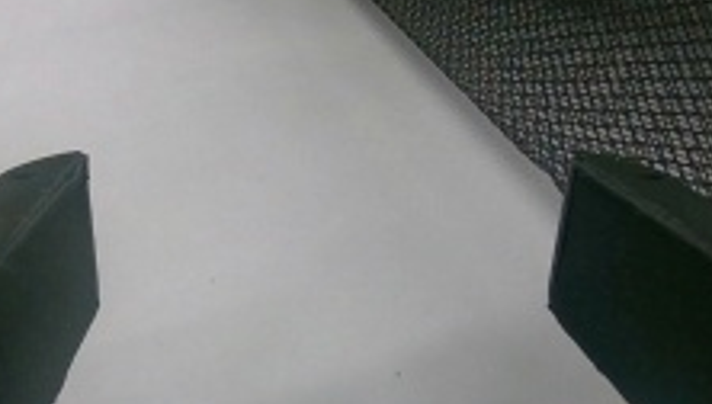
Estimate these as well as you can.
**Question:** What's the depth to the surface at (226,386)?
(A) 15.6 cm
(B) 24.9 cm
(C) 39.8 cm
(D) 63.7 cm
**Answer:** (A)

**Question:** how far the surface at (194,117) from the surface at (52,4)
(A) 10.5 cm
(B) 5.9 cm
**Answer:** (A)

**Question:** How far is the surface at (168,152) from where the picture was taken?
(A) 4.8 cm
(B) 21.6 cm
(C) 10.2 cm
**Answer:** (B)

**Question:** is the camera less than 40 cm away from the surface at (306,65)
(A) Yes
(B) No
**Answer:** (A)

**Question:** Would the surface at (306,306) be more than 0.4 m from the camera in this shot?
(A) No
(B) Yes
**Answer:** (A)

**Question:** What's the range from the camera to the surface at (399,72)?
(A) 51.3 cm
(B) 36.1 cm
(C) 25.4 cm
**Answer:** (C)

